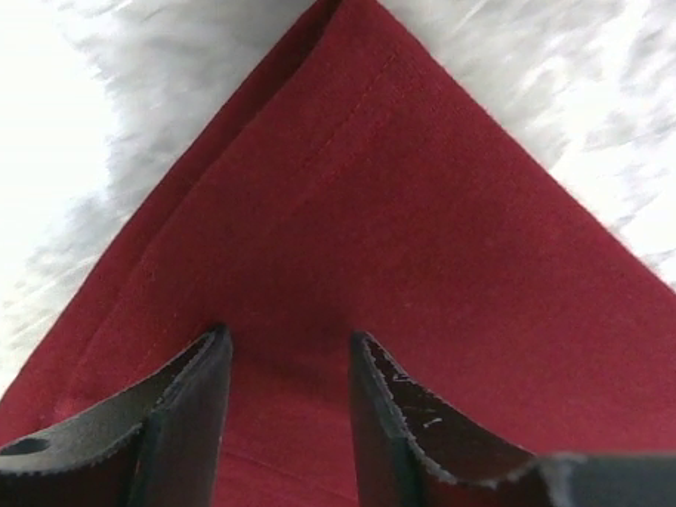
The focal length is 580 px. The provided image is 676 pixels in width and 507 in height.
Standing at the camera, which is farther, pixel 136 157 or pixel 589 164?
pixel 589 164

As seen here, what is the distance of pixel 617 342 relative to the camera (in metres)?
0.18

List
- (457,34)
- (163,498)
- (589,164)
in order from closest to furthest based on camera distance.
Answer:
(163,498)
(457,34)
(589,164)

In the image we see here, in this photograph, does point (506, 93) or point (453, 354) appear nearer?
point (506, 93)

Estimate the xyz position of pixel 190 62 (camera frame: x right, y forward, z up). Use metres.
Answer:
(-0.030, 0.118, 0.039)

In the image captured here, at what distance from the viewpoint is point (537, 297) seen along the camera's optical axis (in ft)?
0.54

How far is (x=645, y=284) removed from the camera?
17.1 centimetres

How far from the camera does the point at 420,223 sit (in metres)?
0.14

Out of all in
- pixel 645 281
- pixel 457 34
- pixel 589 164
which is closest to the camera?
pixel 457 34

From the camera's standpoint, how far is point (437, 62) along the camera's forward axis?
0.421ft

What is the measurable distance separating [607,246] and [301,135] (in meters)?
0.09

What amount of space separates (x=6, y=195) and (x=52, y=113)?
22 millimetres

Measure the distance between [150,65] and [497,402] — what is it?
13.7 cm

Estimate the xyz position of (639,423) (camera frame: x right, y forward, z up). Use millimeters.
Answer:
(101, 196, -57)

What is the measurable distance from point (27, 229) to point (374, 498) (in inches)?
3.77

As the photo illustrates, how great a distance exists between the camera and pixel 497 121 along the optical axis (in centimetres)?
13.9

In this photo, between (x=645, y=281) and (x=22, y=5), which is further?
(x=645, y=281)

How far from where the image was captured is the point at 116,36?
11.3 centimetres

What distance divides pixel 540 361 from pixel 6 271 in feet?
0.48

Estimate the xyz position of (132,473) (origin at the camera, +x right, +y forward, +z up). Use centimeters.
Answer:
(-2.6, 7.1, -2.8)

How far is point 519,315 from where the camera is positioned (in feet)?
0.54

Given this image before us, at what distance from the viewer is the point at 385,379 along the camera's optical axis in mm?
107
